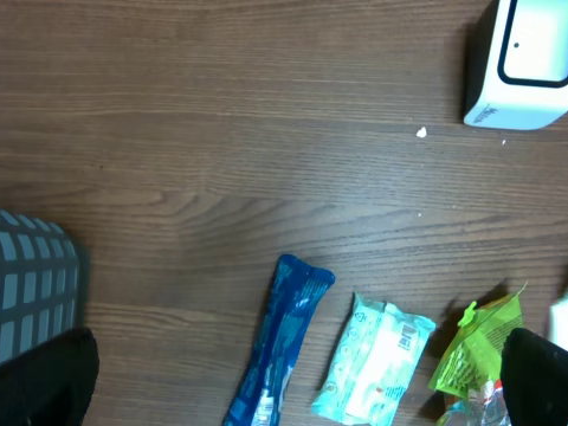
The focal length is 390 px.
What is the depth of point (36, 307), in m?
0.30
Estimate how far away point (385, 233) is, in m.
0.41
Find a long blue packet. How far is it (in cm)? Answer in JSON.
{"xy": [304, 282], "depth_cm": 37.7}
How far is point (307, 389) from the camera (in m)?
0.40
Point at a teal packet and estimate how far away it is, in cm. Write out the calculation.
Pixel: (385, 336)
Edge pixels: (335, 352), (409, 380)
Size in the image = sqrt((409 - 335)**2 + (380 - 352)**2) = 79 px
True size ~ 7.6 cm
Depth = focal length * true size / size in the image = 390 * 7.6 / 79 = 37.5 cm
